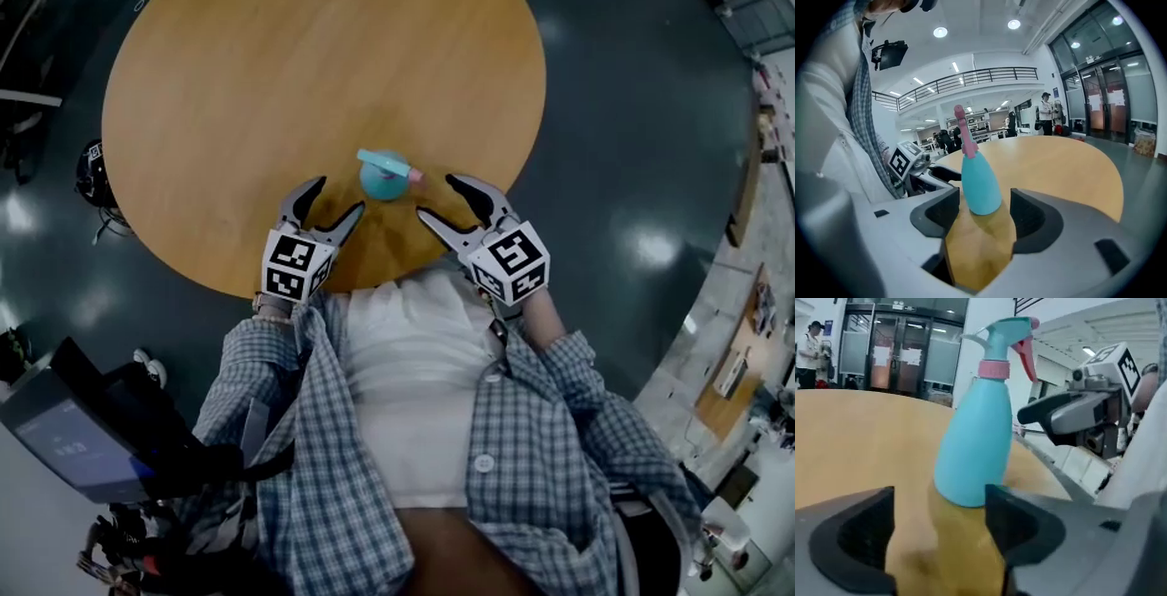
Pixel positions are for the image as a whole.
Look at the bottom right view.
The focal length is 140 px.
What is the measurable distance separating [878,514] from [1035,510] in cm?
7.3

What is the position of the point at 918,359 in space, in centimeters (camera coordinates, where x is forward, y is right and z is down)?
(289.7, -146.3, -219.6)

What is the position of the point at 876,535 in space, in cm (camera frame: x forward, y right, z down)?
(5.8, -4.9, 5.0)

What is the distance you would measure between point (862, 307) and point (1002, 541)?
470.0cm

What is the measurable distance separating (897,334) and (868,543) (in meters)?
4.102

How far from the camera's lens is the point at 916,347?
2747 millimetres

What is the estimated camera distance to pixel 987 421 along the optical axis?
5.46 inches

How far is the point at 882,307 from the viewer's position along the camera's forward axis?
1.882 m

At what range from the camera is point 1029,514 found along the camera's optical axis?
2.52 inches

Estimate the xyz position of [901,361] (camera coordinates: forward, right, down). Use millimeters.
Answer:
(2760, -1917, -2115)

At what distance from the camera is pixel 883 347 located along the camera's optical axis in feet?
7.913

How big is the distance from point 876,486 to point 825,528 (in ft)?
0.373

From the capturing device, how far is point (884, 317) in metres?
2.049

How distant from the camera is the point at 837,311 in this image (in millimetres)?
1265

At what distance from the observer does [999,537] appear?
3.37 inches

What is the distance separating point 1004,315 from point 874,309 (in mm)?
3241

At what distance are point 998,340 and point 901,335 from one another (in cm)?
397.2

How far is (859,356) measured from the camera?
223.5cm
